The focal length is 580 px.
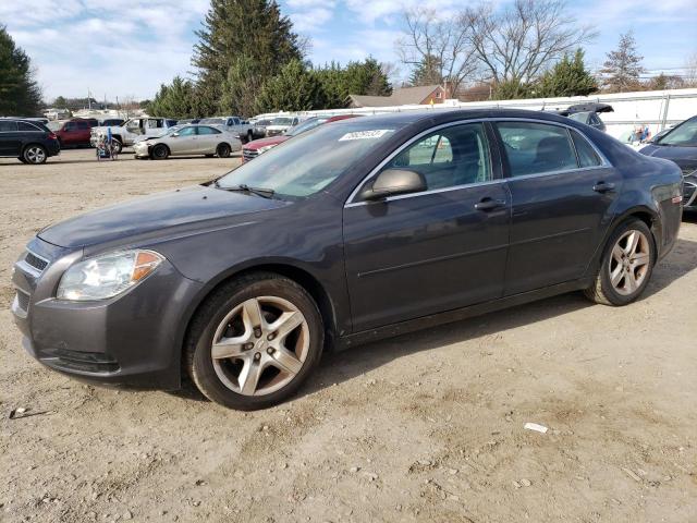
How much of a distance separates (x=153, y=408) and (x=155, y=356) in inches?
19.2

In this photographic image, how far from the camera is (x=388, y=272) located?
3.42 meters

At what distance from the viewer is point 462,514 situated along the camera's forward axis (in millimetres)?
2320

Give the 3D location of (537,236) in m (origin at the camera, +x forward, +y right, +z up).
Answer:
(4.02, 1.32, 0.17)

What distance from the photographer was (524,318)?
14.9ft

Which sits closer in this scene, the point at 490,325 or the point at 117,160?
the point at 490,325

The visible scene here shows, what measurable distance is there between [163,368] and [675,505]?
2372 mm

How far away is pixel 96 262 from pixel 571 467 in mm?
2450

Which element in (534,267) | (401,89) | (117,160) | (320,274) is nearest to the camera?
(320,274)

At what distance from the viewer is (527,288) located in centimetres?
410

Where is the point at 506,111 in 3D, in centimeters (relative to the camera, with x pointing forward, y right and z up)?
(419, 115, 109)

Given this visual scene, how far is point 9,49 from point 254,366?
6443 cm

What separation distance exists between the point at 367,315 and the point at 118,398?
1514 millimetres

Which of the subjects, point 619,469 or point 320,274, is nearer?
point 619,469

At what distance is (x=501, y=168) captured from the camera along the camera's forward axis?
3928mm

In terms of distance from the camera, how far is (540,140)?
4.25m

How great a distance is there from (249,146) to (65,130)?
23997 mm

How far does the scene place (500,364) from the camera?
146 inches

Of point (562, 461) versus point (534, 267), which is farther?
point (534, 267)

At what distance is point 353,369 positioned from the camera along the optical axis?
3662 mm

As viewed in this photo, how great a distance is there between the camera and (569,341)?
4.07m

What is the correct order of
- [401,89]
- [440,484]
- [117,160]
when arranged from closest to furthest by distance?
1. [440,484]
2. [117,160]
3. [401,89]

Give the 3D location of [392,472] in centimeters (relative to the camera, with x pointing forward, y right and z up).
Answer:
(260, 20, -95)
